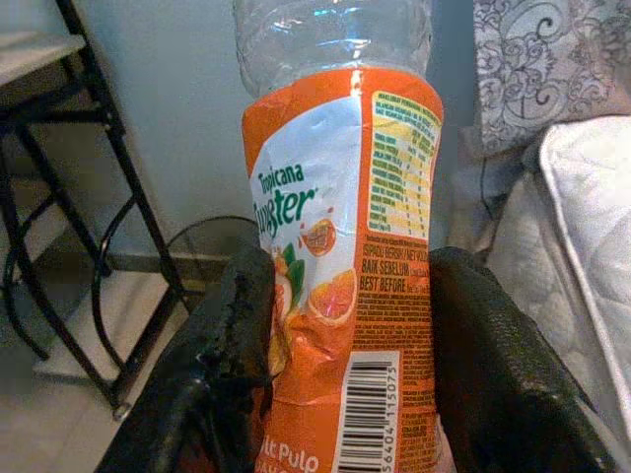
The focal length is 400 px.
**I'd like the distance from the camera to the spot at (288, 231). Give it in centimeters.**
approx. 8.6 cm

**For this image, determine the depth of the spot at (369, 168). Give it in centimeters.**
approx. 8.2 cm

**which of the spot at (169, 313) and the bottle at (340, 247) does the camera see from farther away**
the spot at (169, 313)

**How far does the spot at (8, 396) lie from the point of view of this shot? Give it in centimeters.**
approx. 91.2 cm

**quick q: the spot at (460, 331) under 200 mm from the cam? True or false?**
true

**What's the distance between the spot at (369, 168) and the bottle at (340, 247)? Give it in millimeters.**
approx. 18 mm

